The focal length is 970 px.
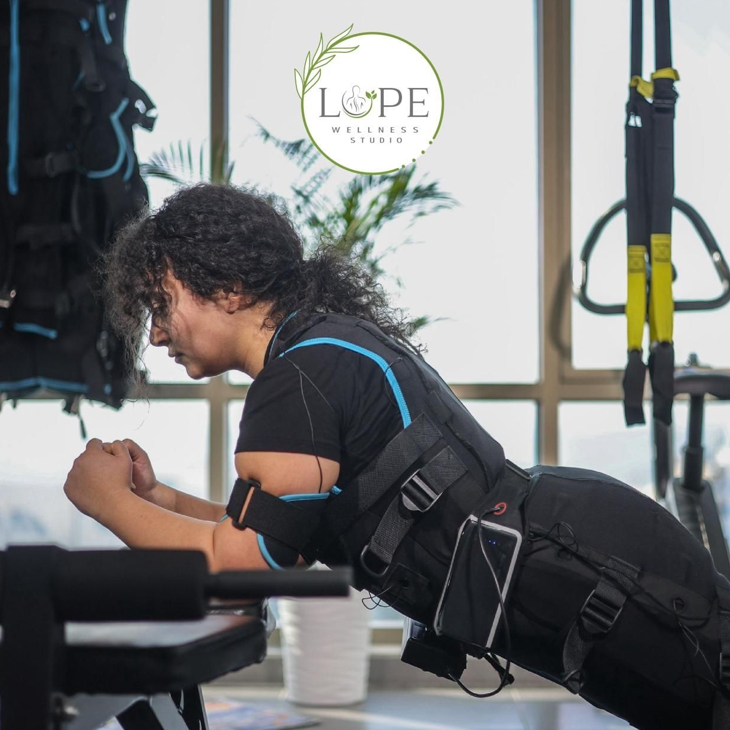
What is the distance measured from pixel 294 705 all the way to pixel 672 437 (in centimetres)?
130

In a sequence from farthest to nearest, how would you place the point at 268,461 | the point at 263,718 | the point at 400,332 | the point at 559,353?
the point at 559,353, the point at 263,718, the point at 400,332, the point at 268,461

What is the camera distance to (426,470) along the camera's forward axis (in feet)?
3.67

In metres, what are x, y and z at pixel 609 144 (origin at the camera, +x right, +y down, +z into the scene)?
(0.83, -0.75, 3.29)

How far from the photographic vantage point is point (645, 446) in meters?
3.26

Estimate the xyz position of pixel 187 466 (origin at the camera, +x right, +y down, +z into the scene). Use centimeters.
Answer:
(-60, 34, 329)

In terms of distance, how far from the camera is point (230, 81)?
3.35m

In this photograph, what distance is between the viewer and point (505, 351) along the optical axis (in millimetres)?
3285

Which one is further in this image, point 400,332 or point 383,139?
point 383,139

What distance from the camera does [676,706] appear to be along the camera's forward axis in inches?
46.3

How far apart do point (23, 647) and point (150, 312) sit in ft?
2.36

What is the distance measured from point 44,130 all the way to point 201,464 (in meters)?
1.21

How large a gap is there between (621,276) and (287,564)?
2.46 m

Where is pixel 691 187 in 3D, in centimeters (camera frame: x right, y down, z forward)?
(109, -59, 326)

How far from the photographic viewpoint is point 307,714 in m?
2.66

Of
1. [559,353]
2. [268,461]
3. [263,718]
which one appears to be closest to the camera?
[268,461]

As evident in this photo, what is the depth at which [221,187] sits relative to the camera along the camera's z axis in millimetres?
1338

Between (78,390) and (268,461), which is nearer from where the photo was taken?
(268,461)

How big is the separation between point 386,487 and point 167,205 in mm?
500

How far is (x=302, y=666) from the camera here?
2.76 meters

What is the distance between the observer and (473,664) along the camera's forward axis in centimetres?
302

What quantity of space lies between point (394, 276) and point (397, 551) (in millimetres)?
2119

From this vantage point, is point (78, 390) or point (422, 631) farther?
point (78, 390)
